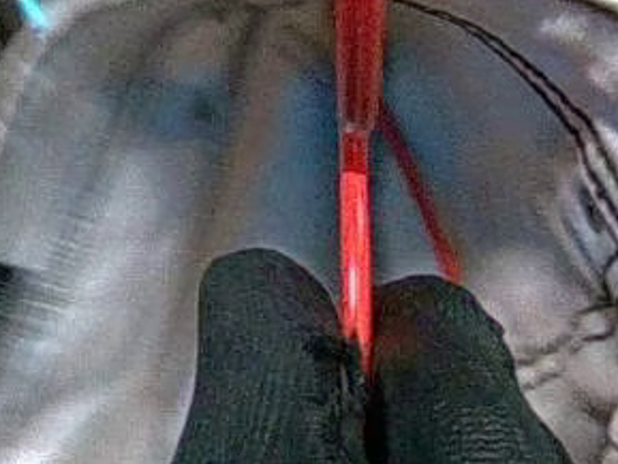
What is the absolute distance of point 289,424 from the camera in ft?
0.211

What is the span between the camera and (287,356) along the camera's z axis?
0.234ft

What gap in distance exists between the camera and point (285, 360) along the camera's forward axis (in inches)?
2.78

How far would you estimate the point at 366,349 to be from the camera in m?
0.079

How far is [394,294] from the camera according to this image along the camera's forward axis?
0.089 meters

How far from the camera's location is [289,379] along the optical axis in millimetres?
68

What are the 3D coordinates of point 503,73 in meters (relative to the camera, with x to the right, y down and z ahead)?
(0.033, -0.027, 0.148)

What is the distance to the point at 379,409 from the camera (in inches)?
2.83

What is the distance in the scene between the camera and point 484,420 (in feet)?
0.220

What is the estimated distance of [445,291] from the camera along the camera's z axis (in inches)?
3.47
